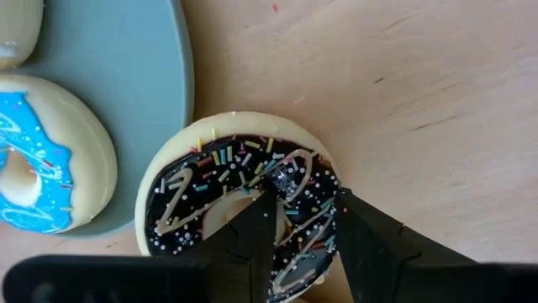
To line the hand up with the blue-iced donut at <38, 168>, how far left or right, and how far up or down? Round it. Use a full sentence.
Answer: The planar move that aligns the end effector with the blue-iced donut at <38, 168> is 11 centimeters left and 1 centimeter up.
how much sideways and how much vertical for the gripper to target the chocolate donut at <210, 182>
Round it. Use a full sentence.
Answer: The sideways and vertical offset from the gripper's axis to the chocolate donut at <210, 182> is 3 centimeters left and 2 centimeters up.
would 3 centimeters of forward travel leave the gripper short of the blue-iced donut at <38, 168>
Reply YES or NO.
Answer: NO
